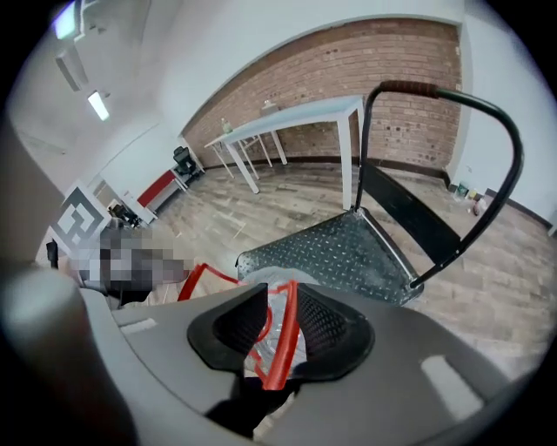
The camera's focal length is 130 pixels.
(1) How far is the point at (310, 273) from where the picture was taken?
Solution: about 23.9 in
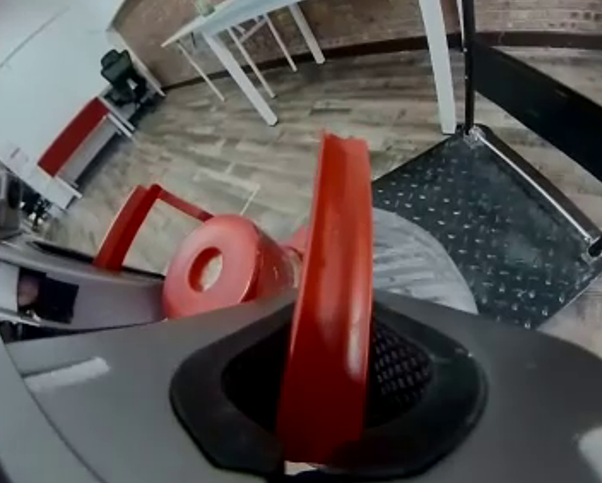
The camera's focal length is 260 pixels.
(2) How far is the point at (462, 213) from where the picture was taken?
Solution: about 23.5 in
